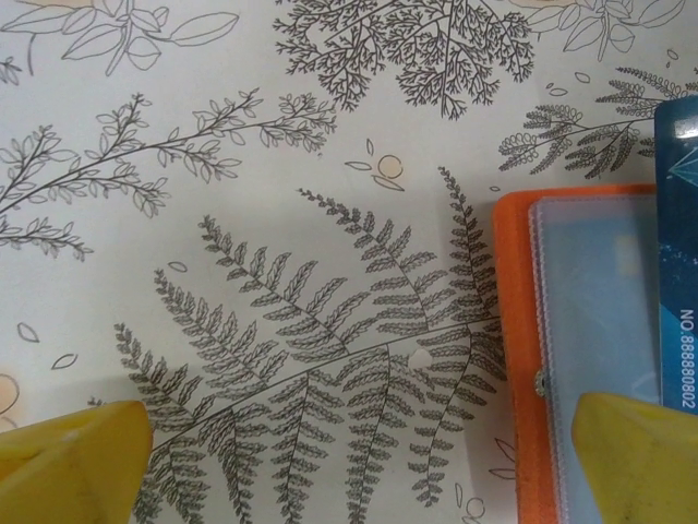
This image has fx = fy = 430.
The Euclidean distance from the gripper fingertips to the blue credit card at [677, 115] is 108 mm.
